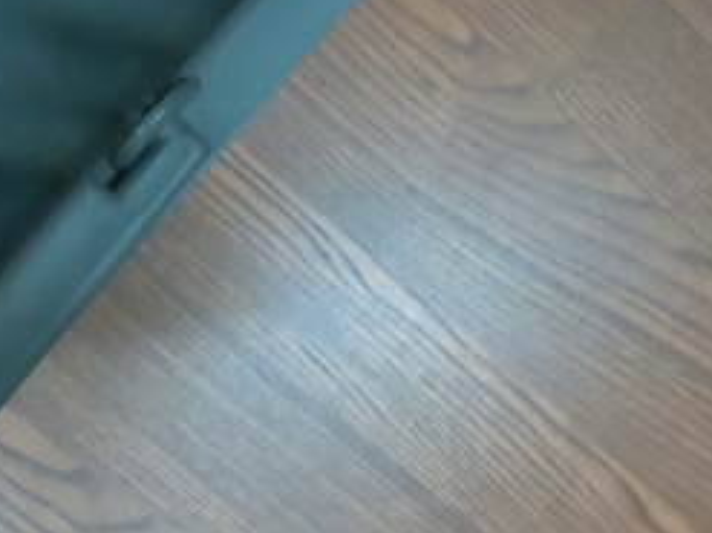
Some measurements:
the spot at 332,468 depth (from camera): 47 cm
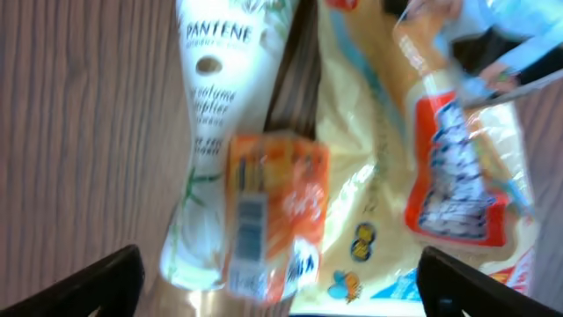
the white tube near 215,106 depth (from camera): 13 cm
